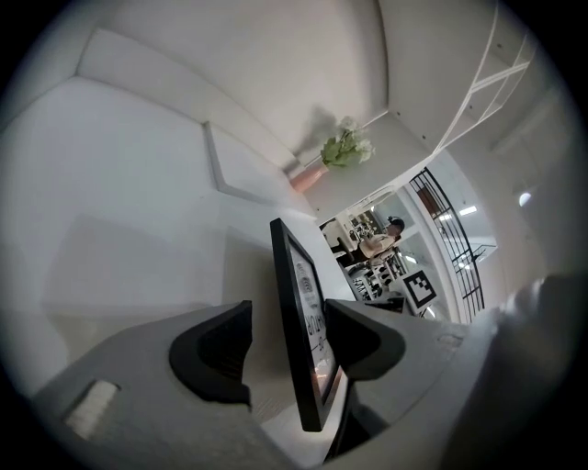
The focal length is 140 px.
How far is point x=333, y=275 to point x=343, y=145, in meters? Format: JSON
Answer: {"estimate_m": 0.385}
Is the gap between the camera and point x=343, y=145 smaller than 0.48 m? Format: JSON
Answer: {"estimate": true}
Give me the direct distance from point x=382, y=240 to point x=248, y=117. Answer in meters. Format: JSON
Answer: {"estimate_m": 2.000}
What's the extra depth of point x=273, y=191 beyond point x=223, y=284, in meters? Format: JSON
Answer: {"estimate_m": 0.185}
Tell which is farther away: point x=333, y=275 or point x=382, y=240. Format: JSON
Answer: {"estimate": "point x=382, y=240"}
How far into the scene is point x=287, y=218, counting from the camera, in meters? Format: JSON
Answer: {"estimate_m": 0.322}
